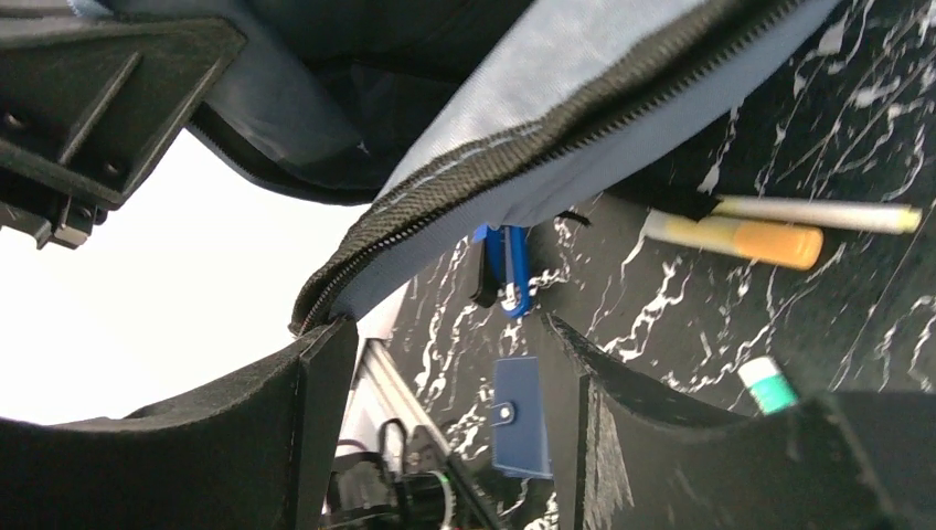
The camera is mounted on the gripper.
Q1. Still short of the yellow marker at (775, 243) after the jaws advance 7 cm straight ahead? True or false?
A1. True.

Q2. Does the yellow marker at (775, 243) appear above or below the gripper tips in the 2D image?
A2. In the 2D image, the yellow marker at (775, 243) is above the gripper tips.

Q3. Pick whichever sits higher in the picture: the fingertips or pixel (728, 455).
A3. In the picture, the fingertips appear higher than pixel (728, 455).

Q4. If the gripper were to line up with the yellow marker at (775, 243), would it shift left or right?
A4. Aligning the TCP with the yellow marker at (775, 243) requires a shift to the right.

